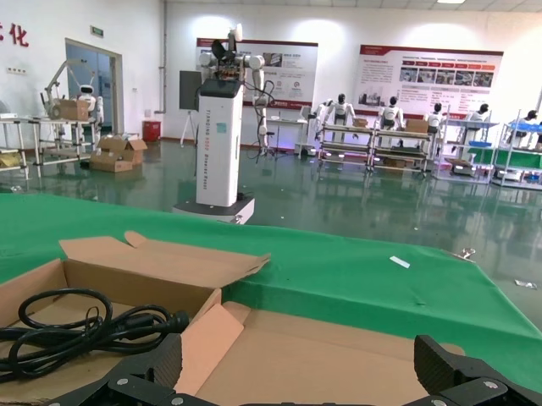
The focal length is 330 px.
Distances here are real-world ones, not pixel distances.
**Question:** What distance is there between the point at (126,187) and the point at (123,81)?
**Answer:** Looks like 3.1 m.

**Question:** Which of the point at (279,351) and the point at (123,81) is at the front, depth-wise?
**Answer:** Going with the point at (279,351).

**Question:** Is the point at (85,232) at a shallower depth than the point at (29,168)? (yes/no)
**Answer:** yes

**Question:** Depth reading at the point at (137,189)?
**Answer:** Estimated at 3.9 m.

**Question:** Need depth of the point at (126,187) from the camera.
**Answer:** It's about 4.0 m away.

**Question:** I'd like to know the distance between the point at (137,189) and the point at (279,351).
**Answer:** Around 3.9 m, point to point.

